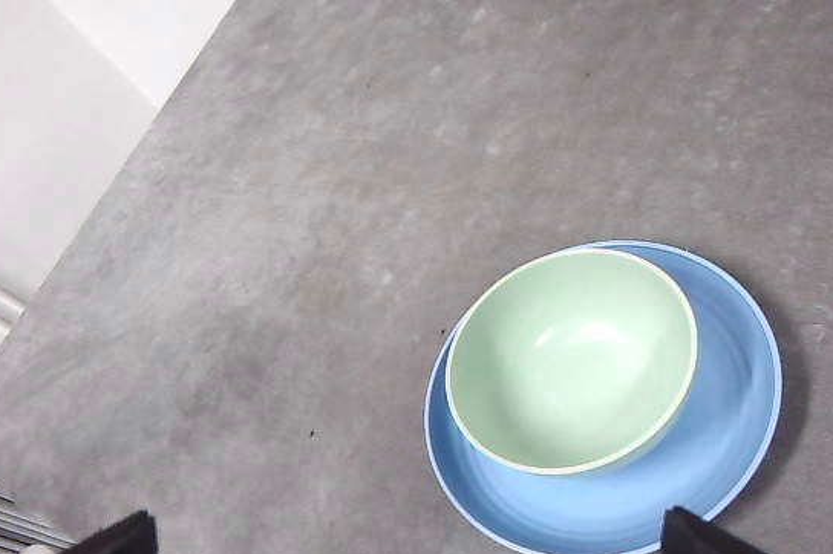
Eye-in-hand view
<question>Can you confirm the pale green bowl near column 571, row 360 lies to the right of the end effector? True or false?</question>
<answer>true</answer>
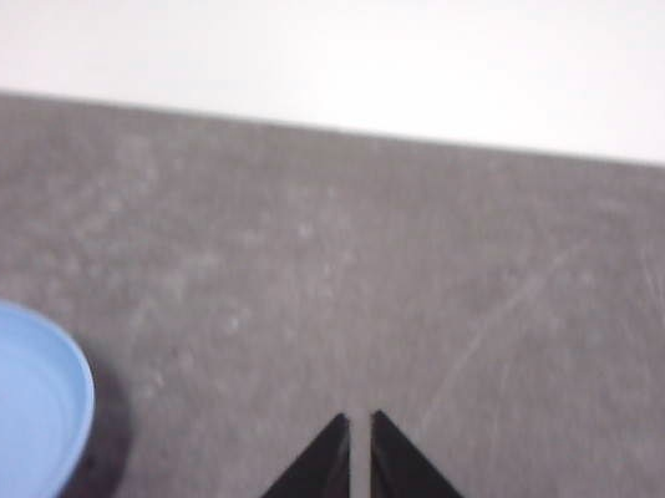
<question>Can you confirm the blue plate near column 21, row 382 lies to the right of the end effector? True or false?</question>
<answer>false</answer>
